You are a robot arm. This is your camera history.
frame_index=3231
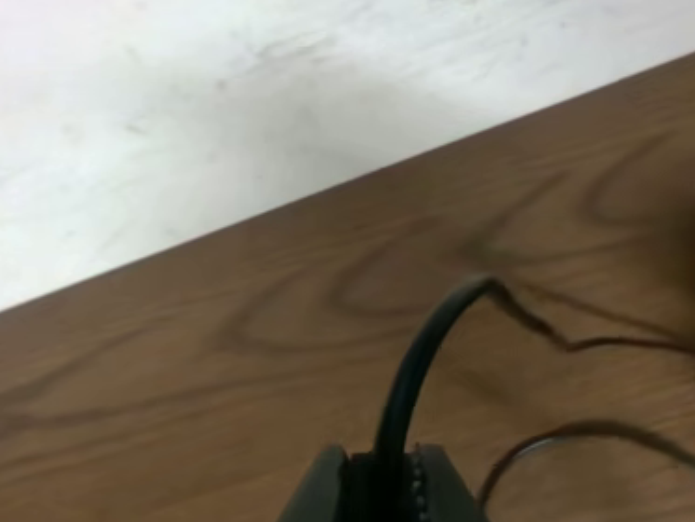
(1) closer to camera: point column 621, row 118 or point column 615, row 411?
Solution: Point column 615, row 411.
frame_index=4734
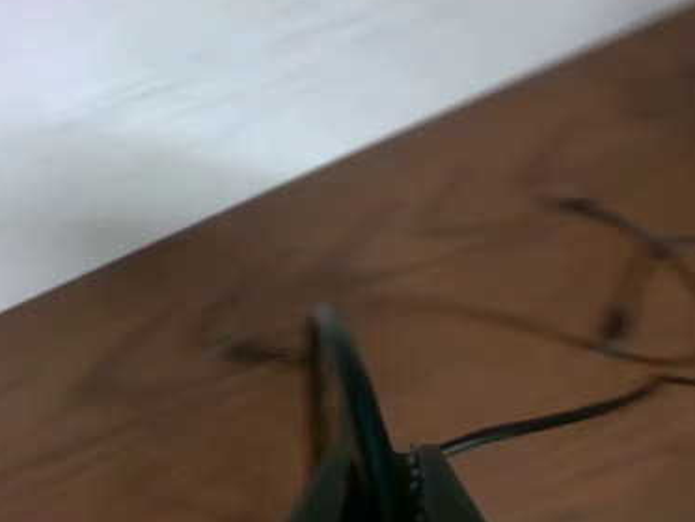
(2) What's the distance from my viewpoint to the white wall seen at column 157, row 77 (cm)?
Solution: Approx. 40.6 cm.
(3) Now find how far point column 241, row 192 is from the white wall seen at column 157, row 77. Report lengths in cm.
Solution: Approx. 14.4 cm.
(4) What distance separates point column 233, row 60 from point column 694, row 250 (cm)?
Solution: Approx. 39.0 cm.
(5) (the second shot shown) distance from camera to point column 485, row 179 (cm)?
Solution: Approx. 53.3 cm.
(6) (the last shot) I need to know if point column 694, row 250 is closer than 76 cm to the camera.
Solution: Yes.
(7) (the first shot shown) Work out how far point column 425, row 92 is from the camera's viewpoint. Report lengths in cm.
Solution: Approx. 45.1 cm.
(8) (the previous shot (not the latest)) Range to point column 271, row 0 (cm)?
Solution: Approx. 36.0 cm.
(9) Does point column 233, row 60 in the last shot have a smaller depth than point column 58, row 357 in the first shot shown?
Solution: Yes.
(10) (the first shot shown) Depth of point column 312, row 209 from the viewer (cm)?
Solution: Approx. 51.1 cm.
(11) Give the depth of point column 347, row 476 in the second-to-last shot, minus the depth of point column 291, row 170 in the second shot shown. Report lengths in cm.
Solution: -45.9 cm.
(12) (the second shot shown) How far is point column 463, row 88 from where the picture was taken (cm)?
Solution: Approx. 56.7 cm.
